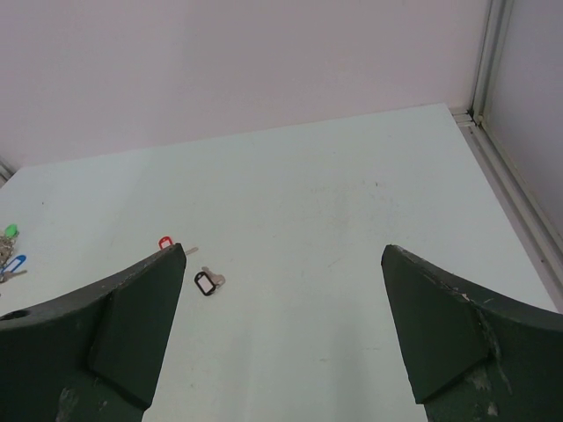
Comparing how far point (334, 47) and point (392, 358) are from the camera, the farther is point (334, 47).
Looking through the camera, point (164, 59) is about 686 mm away.
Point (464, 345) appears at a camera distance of 82 mm.
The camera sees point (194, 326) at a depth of 470 mm.
